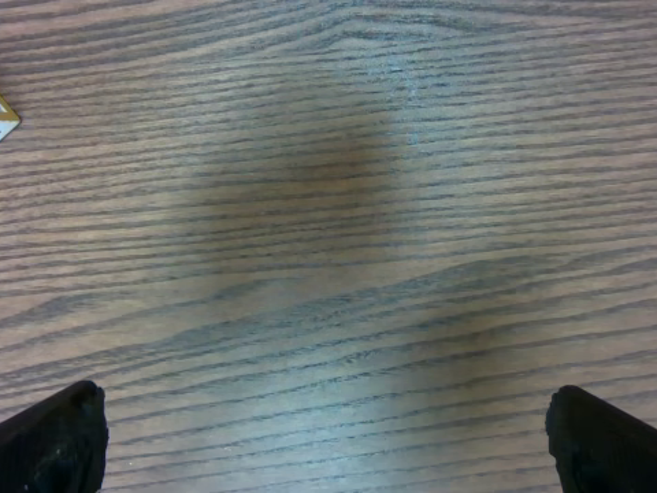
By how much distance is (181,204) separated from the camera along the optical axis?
0.532ft

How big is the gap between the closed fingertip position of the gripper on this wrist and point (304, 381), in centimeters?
8.5

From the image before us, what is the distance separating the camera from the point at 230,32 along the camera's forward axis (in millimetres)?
148

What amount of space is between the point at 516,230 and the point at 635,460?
0.334 ft

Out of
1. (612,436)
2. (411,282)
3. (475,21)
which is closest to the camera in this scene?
(612,436)

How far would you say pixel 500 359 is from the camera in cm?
17.2

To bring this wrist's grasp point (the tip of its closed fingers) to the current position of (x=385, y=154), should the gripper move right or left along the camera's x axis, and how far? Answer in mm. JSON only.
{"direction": "right", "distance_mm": 18}

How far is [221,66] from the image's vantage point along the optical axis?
150mm

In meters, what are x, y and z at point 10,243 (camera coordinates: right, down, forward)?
(-0.120, -0.001, 0.168)

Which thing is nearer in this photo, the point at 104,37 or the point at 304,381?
the point at 104,37

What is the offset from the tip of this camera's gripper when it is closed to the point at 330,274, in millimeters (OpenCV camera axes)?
(-1, -24, 71)

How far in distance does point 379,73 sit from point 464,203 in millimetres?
54

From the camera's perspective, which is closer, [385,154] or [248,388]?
[385,154]

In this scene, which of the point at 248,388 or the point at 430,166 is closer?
the point at 430,166

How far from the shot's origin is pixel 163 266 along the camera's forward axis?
168 mm

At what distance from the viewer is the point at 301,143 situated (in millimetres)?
155

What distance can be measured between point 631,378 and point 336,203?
136 millimetres

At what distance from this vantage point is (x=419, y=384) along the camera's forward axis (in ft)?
0.577

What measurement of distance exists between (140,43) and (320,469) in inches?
6.97

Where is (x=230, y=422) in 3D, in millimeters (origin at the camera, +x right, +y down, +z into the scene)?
(-40, 72, 183)

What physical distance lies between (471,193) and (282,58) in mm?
80

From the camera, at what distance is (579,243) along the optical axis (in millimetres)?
160

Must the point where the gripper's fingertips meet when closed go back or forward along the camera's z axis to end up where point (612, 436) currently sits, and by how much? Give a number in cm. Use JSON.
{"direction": "back", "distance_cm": 2.2}

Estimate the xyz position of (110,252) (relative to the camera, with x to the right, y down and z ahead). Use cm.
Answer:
(-8.2, 0.2, 16.8)

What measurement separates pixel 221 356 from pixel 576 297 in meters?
0.139

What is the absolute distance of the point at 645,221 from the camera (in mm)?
157

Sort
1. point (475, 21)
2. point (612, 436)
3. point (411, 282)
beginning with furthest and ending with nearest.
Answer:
1. point (411, 282)
2. point (475, 21)
3. point (612, 436)
